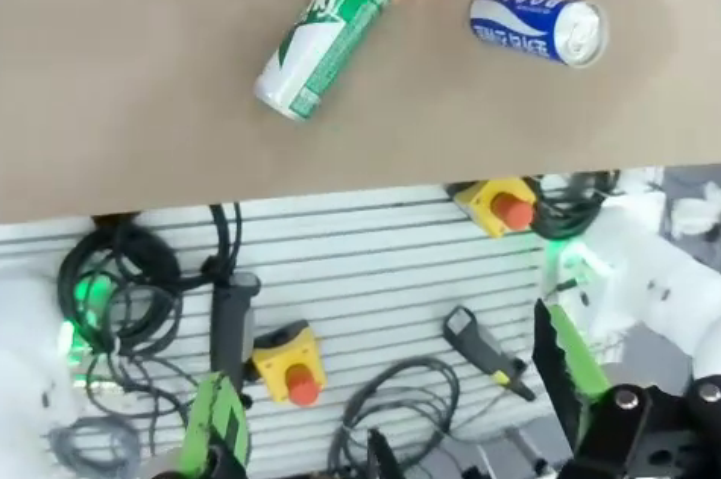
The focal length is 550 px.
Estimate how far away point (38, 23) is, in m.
0.375
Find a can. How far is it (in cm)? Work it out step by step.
Location: (304, 68)
Opposite edges: (297, 18), (350, 54)
Size in the image = √((350 - 297)² + (54 - 18)²) = 64 px
Physical size ≈ 4.9 cm
Depth = focal length · physical size / size in the image = 550 · 4.9 / 64 = 42.1 cm
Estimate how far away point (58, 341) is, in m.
0.524
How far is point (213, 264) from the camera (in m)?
0.630
